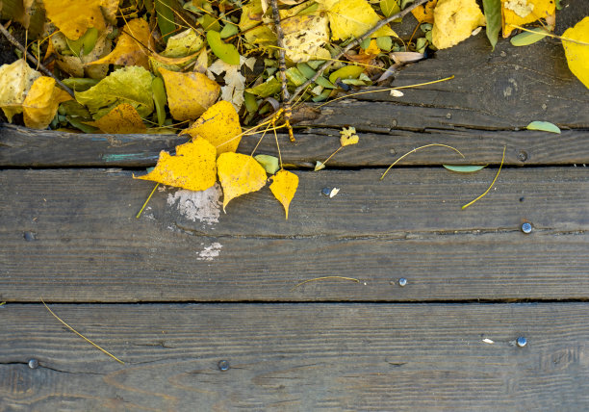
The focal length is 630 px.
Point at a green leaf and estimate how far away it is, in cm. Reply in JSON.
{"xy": [119, 91], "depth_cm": 65.8}
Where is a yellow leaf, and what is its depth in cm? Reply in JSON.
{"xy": [186, 167], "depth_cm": 61.3}
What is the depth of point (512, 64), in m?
0.641
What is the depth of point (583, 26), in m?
0.615
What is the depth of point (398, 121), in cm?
64.5
